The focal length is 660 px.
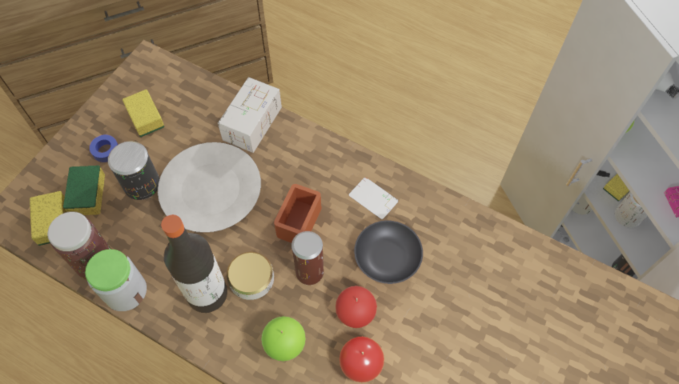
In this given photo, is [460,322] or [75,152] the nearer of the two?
[460,322]

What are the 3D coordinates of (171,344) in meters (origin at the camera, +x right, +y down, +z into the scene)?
(-0.301, 0.274, 1.190)

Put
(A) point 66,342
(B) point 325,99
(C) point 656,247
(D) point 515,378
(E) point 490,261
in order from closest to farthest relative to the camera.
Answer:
(D) point 515,378, (E) point 490,261, (C) point 656,247, (A) point 66,342, (B) point 325,99

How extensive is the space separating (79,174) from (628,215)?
1.379 metres

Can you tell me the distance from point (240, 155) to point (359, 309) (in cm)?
42.1

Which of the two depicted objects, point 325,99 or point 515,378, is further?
point 325,99

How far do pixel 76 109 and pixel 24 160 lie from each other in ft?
1.111

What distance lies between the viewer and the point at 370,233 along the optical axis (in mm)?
1278

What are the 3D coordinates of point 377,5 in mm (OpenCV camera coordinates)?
(159, -782, 2774)

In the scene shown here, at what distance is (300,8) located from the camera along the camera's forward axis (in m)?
2.764

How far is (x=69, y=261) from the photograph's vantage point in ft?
3.810

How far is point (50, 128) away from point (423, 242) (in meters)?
1.557

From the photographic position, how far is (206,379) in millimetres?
2041

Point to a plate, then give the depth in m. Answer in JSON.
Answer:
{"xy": [210, 186], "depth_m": 1.338}

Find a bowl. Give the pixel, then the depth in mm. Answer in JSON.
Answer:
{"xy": [388, 252], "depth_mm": 1272}

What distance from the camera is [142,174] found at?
4.122ft

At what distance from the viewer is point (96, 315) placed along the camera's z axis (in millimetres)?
2135

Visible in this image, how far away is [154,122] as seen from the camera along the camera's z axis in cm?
138.0

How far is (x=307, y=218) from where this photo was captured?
124.7cm
